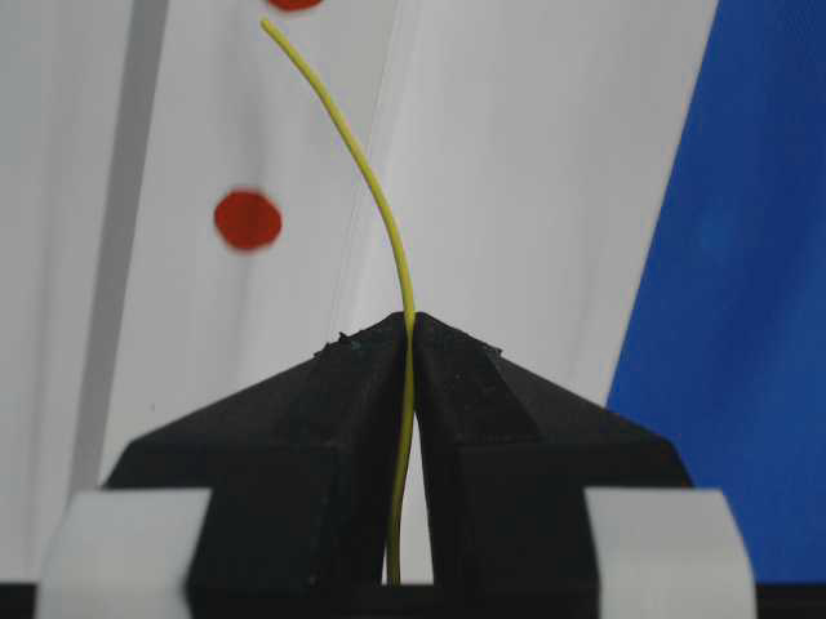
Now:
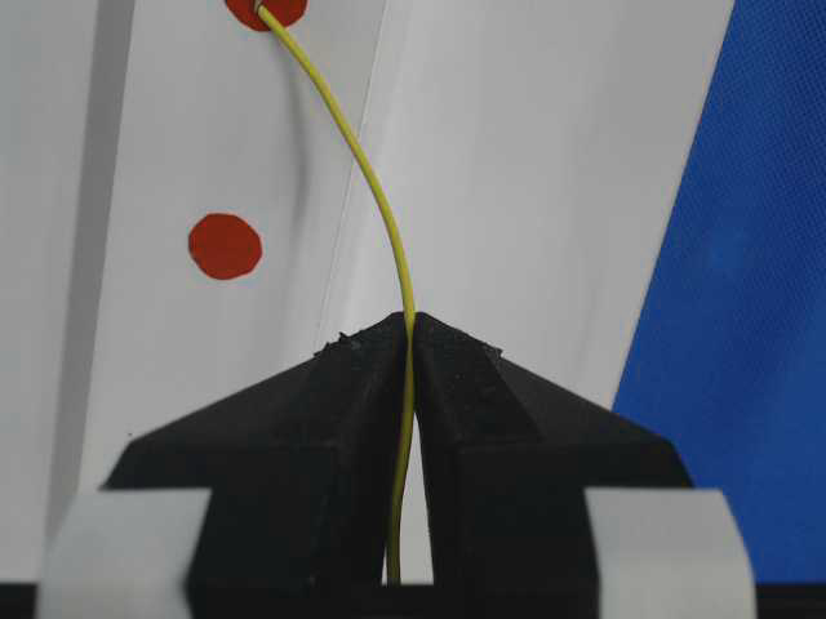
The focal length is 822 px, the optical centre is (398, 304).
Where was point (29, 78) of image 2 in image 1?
[65, 67]
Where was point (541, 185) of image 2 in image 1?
[543, 175]
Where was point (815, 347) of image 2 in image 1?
[804, 333]
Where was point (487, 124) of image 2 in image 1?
[492, 117]
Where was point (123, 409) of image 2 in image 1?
[146, 379]
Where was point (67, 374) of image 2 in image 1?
[91, 353]
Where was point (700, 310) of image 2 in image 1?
[694, 297]
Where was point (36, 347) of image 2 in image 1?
[62, 326]
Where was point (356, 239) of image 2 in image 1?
[369, 220]
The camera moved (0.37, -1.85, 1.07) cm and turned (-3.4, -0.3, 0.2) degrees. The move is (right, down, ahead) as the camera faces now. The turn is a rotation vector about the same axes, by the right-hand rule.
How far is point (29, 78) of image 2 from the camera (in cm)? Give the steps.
In image 1: (65, 67)
Lens distortion: small
Corrected for the turn = (65, 67) rotated by (3.4, 0.3, -0.2) degrees = (63, 15)
Disparity in y = 15 - 78 = -63 px
Pixels from centre = 15 - 304 = -289 px
Depth = (focal length * move down - pixels from centre * move ahead) / disparity = (822 * (-1.85) - (-289) * 1.07) / (-63) = (-1520.7 - (-309.23)) / (-63) = -1211.47 / (-63) = 19.2 cm
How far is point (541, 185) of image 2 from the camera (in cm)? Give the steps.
In image 1: (543, 175)
Lens distortion: small
Corrected for the turn = (543, 175) rotated by (3.4, 0.3, -0.2) degrees = (549, 124)
Disparity in y = 124 - 185 = -61 px
Pixels from centre = 124 - 304 = -180 px
Depth = (focal length * move down - pixels from centre * move ahead) / disparity = (822 * (-1.85) - (-180) * 1.07) / (-61) = (-1520.7 - (-192.6)) / (-61) = -1328.1 / (-61) = 21.8 cm
